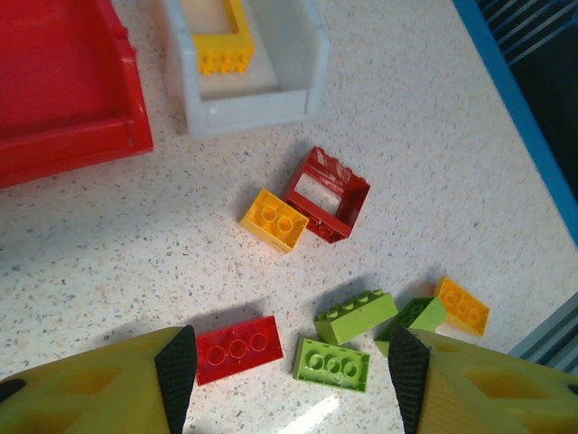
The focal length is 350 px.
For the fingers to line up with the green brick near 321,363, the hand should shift 0.9 inches right.
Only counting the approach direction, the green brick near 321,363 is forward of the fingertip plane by 5.1 inches.
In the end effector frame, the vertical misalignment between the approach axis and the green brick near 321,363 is 6.3 inches down.
